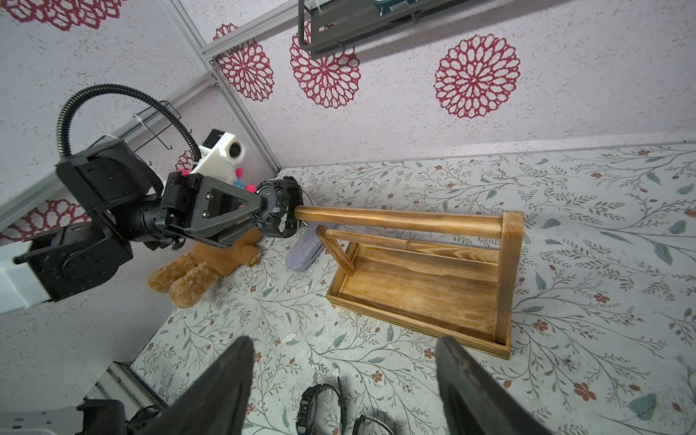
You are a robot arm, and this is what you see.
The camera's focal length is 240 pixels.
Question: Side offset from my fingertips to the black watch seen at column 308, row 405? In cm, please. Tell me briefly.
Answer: Just about 5.4cm left.

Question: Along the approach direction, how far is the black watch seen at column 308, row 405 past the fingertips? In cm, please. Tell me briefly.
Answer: Roughly 13.3cm.

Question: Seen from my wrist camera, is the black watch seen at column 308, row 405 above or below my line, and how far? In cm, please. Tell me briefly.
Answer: Target offset 29.5cm down.

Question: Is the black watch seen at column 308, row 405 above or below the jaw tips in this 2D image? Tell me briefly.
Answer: The black watch seen at column 308, row 405 appears below the jaw tips in the 2D image.

